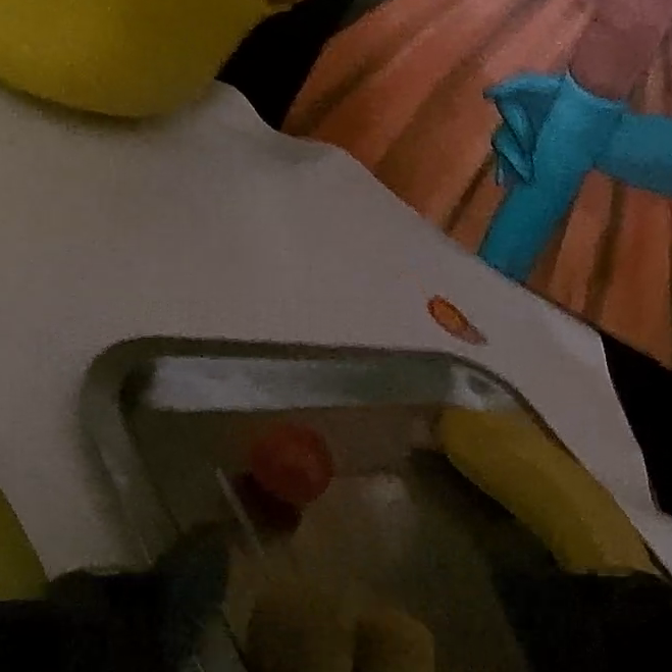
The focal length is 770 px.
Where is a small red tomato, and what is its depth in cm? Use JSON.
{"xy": [293, 464], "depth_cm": 23.4}
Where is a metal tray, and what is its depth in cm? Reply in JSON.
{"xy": [174, 414], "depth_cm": 24.5}
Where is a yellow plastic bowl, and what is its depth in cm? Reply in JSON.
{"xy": [84, 27], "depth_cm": 31.8}
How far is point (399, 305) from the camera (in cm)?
40.6
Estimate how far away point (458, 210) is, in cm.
79.4
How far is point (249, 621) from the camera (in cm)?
19.1
